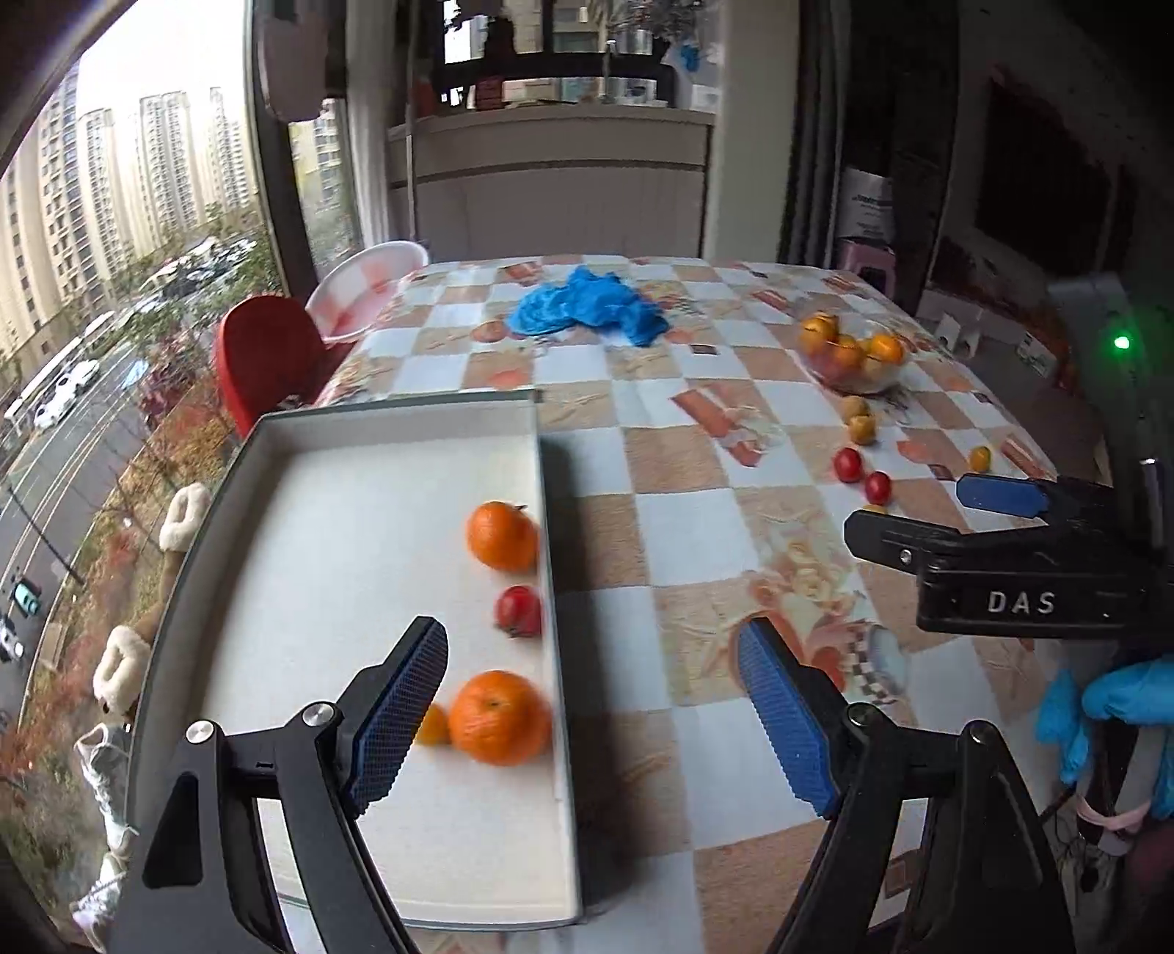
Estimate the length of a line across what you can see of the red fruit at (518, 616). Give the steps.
Actual span ≈ 2.4 cm
Edge pixels: (518, 585), (518, 637)
Apparent span = 637 - 585 = 52 px
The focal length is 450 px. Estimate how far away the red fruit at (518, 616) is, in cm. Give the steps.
Depth = focal length × actual span / apparent span = 450 × 2.4 / 52 = 20.8 cm
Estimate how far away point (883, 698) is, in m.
0.178
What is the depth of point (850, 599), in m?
0.220
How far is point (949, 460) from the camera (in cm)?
30.5
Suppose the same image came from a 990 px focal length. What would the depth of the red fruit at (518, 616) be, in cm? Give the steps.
Depth = focal length × actual span / apparent span = 990 × 2.4 / 52 = 45.7 cm
